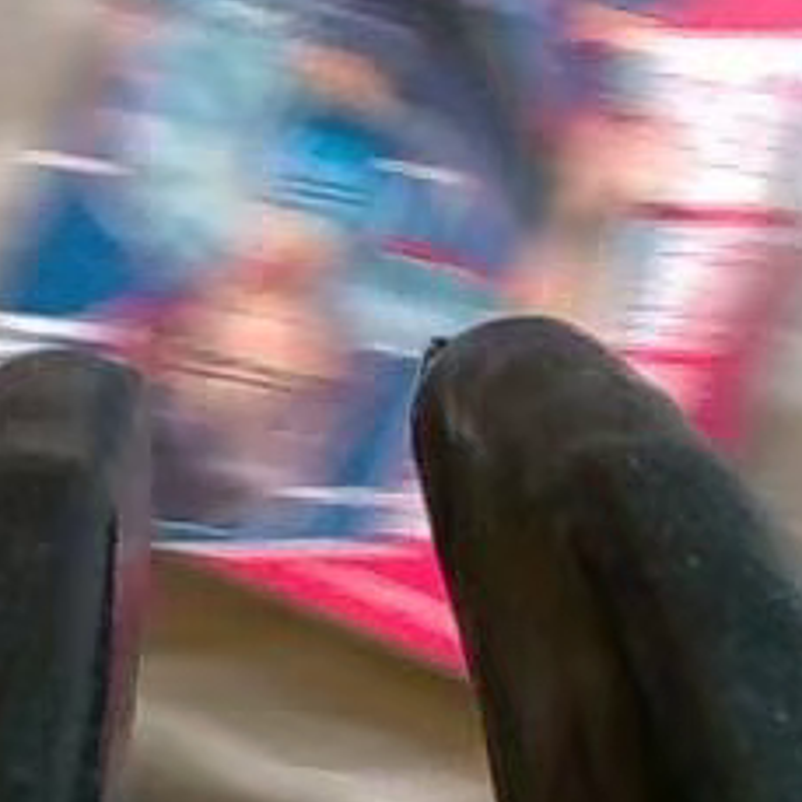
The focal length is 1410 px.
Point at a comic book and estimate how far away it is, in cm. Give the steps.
Position in the image: (492, 36)
Endpoints: (132, 0), (773, 325)
Apparent size = √((773 - 132)² + (325 - 0)²) = 719 px
Actual size ≈ 15.2 cm
Distance = focal length × actual size / apparent size = 1410 × 15.2 / 719 = 29.8 cm
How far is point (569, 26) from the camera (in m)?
0.30
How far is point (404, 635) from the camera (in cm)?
26.9
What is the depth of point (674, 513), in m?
0.07
